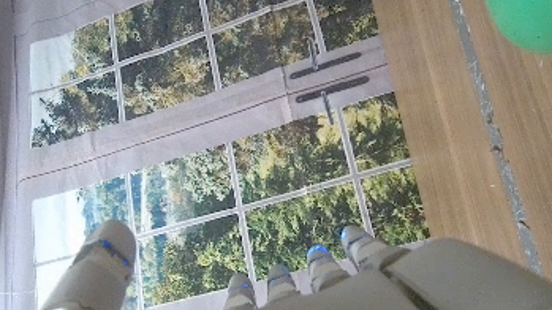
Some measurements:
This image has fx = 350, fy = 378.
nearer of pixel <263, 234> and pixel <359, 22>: pixel <263, 234>
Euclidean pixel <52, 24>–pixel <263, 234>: 24.8 inches
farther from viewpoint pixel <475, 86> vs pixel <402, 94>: pixel <402, 94>
